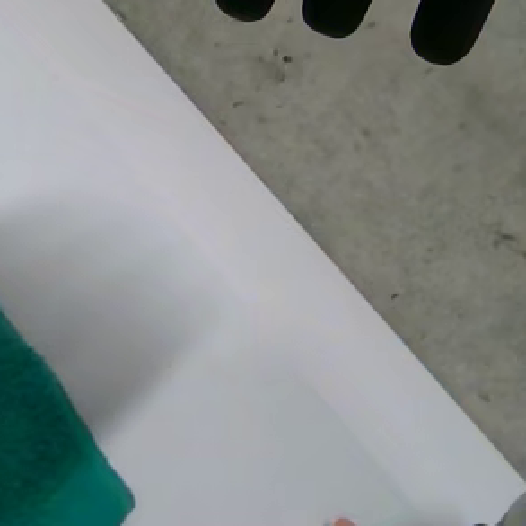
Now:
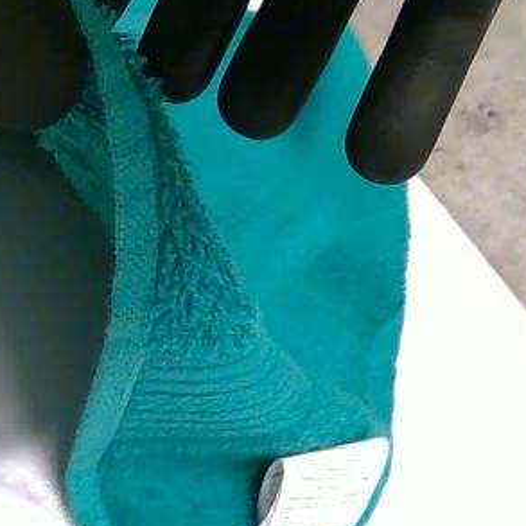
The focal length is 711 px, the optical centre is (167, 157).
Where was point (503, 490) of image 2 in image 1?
[216, 452]
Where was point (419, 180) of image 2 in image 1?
[221, 137]
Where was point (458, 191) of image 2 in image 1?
[261, 145]
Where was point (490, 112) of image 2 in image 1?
[286, 57]
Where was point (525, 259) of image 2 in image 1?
[331, 211]
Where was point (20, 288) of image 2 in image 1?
out of view
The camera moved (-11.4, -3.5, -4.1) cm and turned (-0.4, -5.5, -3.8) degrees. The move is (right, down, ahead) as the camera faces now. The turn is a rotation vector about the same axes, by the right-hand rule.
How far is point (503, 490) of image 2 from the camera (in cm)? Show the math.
Match in image 1: (216, 452)
Lens distortion: small
Corrected for the turn = (216, 452) rotated by (0.4, 5.5, 3.8) degrees = (265, 454)
Shift in x = 265 − 503 = -238 px
Pixels from centre = 265 − 167 = 98 px
Depth = (focal length × move right − pixels from centre × move ahead) / shift = (711 × (-11.4) − 98 × (-4.1)) / (-238) = (-8105.4 − (-401.8)) / (-238) = -7703.6 / (-238) = 32.4 cm
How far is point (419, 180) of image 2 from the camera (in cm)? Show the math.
Match in image 1: (221, 137)
Lens distortion: small
Corrected for the turn = (221, 137) rotated by (0.4, 5.5, 3.8) degrees = (292, 138)
Shift in x = 292 − 419 = -127 px
Pixels from centre = 292 − 167 = 125 px
Depth = (focal length × move right − pixels from centre × move ahead) / shift = (711 × (-11.4) − 125 × (-4.1)) / (-127) = (-8105.4 − (-512.5)) / (-127) = -7592.9 / (-127) = 59.8 cm
